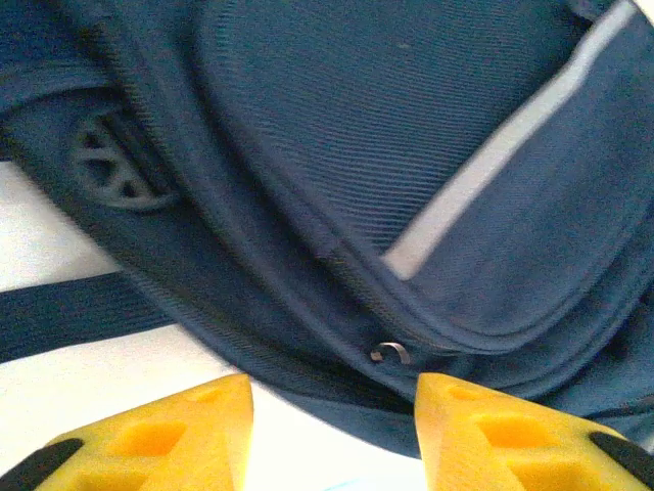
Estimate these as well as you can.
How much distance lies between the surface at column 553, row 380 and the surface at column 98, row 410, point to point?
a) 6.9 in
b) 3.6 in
a
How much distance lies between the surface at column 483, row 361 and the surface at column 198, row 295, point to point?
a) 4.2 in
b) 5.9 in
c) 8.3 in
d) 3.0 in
a
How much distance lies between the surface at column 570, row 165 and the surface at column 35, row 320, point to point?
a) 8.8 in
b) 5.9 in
a
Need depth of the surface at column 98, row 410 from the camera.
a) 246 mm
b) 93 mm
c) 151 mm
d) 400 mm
c
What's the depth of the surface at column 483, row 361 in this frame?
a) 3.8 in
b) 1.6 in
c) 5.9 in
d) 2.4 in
c
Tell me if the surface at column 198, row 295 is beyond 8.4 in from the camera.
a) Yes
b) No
b
